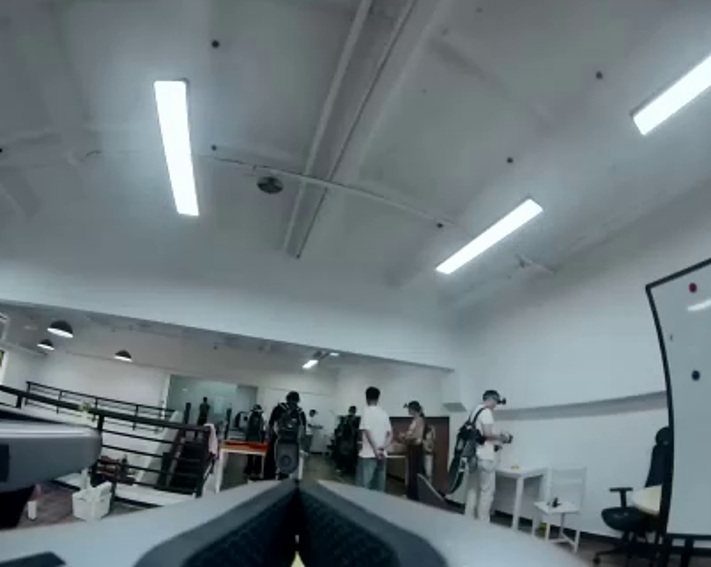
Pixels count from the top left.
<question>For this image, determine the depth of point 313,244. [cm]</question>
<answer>361.8 centimeters</answer>
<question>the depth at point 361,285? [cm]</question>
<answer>417.1 centimeters</answer>
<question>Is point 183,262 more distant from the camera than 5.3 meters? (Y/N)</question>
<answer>N</answer>
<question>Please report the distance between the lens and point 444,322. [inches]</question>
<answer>179.2 inches</answer>
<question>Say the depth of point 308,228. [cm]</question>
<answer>338.9 centimeters</answer>
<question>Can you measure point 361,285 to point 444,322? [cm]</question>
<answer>161.3 centimeters</answer>
